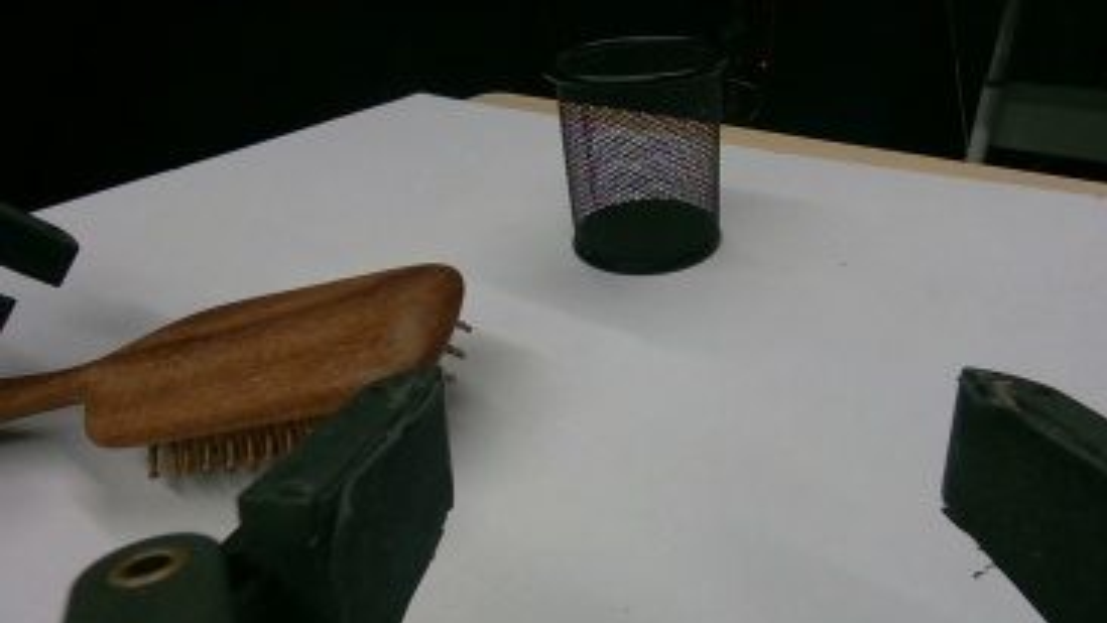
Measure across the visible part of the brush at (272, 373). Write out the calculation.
Real span ≈ 12.6 cm
Endpoints: (88, 435), (459, 312)
Span in pixels = √((459 - 88)² + (435 - 312)²) = 391 px
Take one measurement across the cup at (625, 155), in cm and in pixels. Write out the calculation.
Real span ≈ 7.6 cm
Endpoints: (564, 155), (718, 155)
Span in pixels = 718 - 564 = 154 px
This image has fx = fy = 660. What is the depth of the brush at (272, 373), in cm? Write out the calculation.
Depth = focal length × real span / span in pixels = 660 × 12.6 / 391 = 21.3 cm
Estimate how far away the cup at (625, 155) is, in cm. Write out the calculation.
Depth = focal length × real span / span in pixels = 660 × 7.6 / 154 = 32.6 cm
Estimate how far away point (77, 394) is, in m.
0.237
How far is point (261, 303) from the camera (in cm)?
25.5
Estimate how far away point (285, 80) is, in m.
1.336
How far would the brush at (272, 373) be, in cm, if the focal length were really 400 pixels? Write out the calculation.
Depth = focal length × real span / span in pixels = 400 × 12.6 / 391 = 12.9 cm
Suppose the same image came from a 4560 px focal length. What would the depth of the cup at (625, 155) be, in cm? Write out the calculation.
Depth = focal length × real span / span in pixels = 4560 × 7.6 / 154 = 225.0 cm
